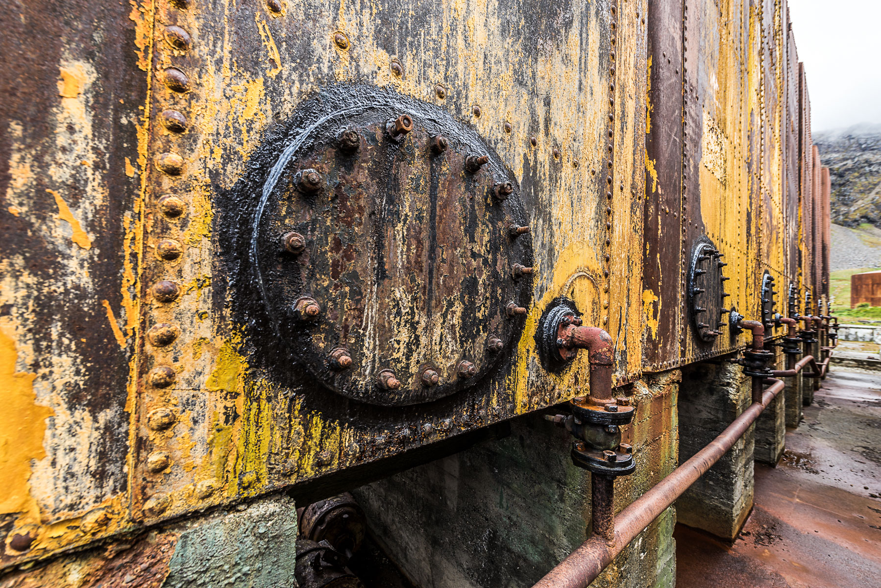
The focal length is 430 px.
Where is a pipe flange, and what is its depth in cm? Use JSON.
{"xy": [601, 412], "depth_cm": 103.9}
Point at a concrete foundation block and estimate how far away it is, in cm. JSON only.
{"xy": [698, 430], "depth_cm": 272.8}
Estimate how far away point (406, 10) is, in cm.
76.4
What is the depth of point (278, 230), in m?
0.616
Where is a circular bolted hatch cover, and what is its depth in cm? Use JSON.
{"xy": [391, 251], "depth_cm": 73.5}
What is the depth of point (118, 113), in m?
0.526
